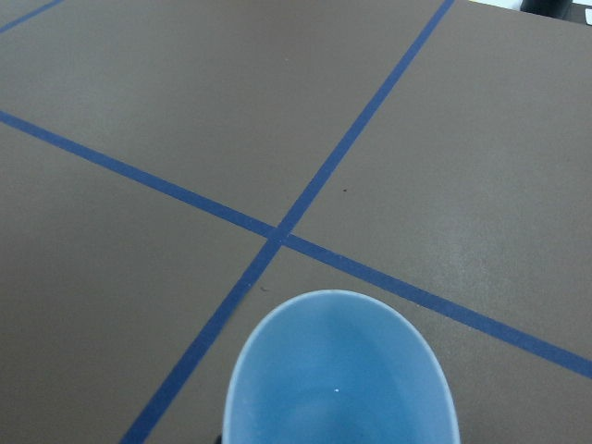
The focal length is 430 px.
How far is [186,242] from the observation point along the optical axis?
0.267m

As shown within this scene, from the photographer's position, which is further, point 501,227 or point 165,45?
point 165,45

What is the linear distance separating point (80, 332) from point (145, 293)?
3.8cm

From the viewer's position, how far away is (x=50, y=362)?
0.716ft

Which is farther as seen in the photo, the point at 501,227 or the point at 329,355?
the point at 501,227

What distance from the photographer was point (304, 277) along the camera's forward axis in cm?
25.2

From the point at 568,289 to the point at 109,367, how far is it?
25.6 centimetres

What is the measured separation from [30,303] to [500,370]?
0.256m

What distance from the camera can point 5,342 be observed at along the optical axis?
8.87 inches

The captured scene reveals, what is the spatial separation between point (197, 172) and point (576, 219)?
0.259 metres

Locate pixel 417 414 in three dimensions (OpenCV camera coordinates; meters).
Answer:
(0.042, 0.067, 0.147)

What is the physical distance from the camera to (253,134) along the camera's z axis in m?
0.335

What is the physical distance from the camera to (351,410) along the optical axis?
7.10 inches

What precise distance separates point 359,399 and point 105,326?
0.141 metres

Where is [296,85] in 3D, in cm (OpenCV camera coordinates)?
(0.0, -11.9, 37.7)

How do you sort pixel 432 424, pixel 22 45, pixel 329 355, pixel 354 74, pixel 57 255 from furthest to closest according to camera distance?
1. pixel 22 45
2. pixel 354 74
3. pixel 57 255
4. pixel 329 355
5. pixel 432 424

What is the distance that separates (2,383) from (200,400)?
100 millimetres

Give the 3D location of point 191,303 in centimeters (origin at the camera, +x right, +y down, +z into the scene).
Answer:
(-5.9, 4.7, 24.0)

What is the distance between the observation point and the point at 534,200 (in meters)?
0.291

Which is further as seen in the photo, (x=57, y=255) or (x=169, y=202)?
(x=169, y=202)

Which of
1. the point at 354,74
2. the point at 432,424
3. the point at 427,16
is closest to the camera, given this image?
the point at 432,424

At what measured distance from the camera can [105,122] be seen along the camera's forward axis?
344 millimetres

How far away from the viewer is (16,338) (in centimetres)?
22.7
